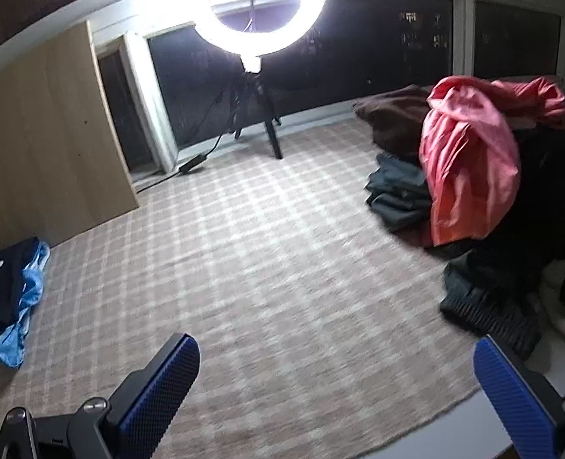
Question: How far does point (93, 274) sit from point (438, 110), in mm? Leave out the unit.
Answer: 568

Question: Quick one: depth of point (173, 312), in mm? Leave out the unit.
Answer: 398

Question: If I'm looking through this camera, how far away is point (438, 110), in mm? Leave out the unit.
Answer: 356

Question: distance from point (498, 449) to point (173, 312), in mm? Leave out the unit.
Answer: 385

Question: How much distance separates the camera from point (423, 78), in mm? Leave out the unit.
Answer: 833

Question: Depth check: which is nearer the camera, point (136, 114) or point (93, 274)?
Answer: point (93, 274)

